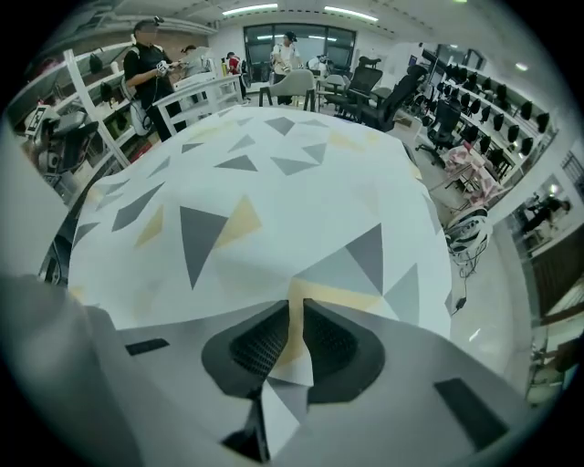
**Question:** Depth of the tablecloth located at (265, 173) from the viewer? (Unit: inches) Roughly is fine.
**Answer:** 6 in

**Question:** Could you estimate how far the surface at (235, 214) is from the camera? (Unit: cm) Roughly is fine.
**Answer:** 14 cm

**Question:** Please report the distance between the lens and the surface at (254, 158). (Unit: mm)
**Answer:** 171 mm

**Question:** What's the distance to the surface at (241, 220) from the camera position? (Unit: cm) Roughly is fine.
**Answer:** 13 cm

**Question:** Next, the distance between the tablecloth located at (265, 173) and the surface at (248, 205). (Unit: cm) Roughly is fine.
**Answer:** 5 cm

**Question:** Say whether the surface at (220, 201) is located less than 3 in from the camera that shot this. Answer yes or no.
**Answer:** no

